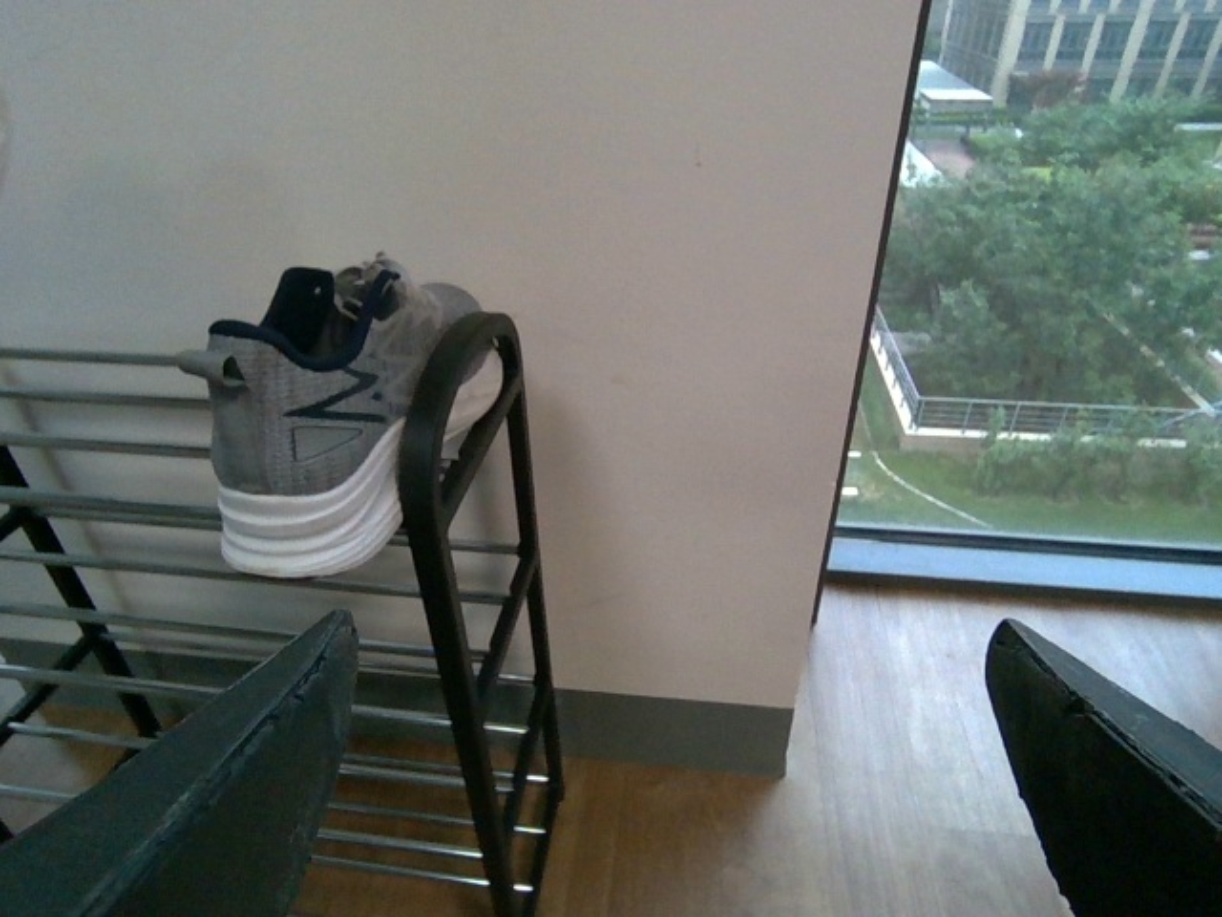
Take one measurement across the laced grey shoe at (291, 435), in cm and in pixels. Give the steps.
Physical size ≈ 15.9 cm
Edges: (243, 571), (352, 269)
Size in pixels = √((352 - 243)² + (571 - 269)²) = 321 px
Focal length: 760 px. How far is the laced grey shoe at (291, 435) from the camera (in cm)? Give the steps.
Depth = focal length × physical size / size in pixels = 760 × 15.9 / 321 = 37.6 cm
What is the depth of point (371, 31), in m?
0.47
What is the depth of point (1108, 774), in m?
0.08
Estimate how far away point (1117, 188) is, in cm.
85.1
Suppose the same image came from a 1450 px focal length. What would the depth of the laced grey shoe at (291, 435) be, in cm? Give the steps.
Depth = focal length × physical size / size in pixels = 1450 × 15.9 / 321 = 71.8 cm
